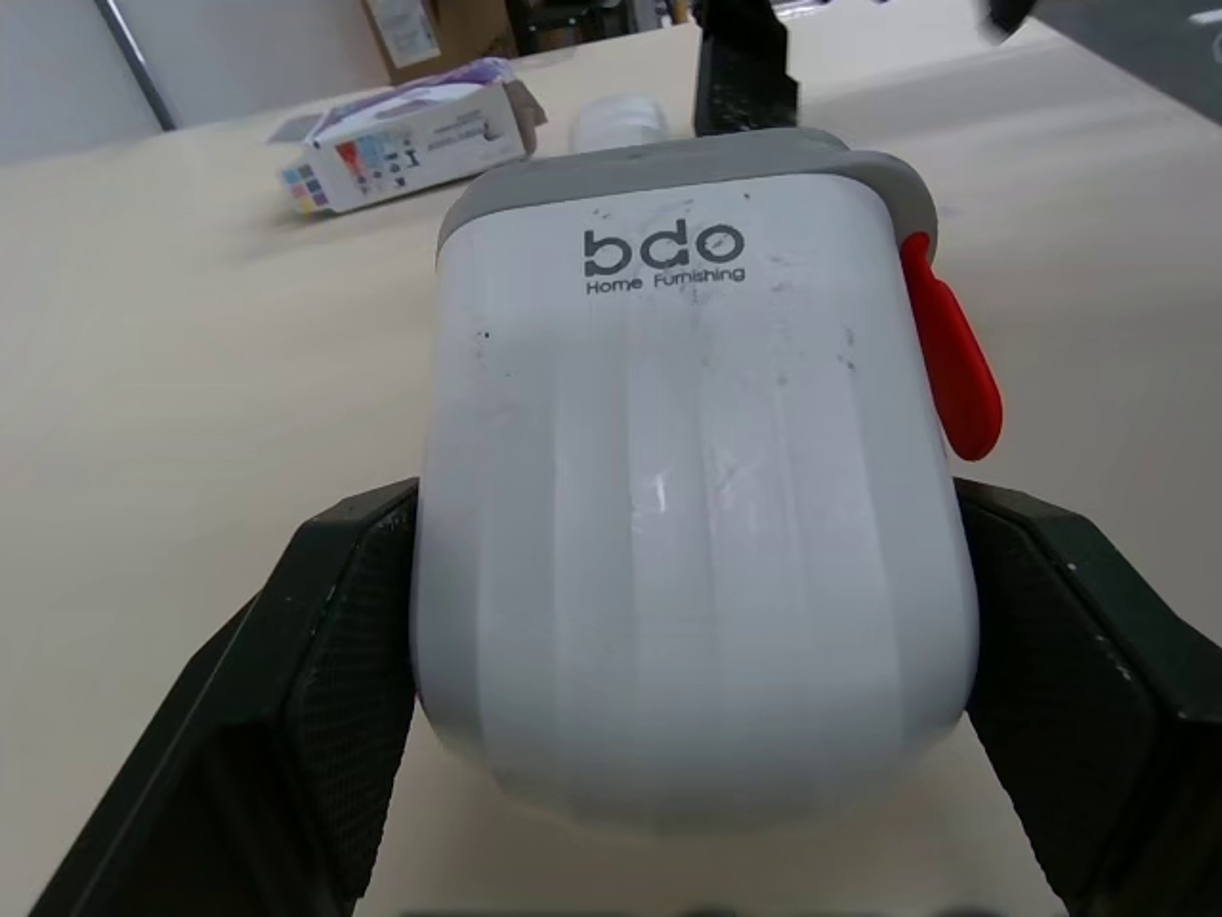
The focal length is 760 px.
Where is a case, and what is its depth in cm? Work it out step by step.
Location: (697, 480)
Edges: (425, 456), (956, 496)
Size in the image = √((956 - 425)² + (496 - 456)²) = 533 px
True size ≈ 5.8 cm
Distance = focal length · true size / size in the image = 760 · 5.8 / 533 = 8.3 cm
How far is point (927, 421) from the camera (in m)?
0.083
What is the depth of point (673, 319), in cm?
8.5
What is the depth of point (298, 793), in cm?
6.1
